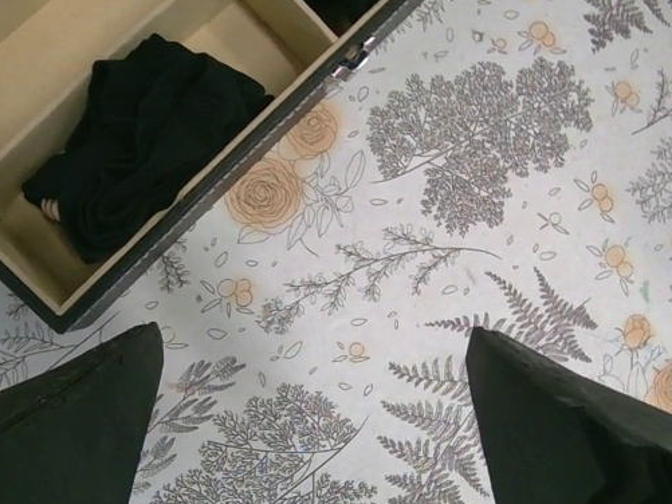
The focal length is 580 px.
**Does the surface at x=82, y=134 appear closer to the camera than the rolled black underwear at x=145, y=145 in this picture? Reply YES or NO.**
NO.

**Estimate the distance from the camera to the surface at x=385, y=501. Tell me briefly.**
Roughly 29.0 cm from the viewpoint.

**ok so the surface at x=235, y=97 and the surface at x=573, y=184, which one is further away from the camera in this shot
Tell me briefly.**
The more distant is the surface at x=573, y=184.

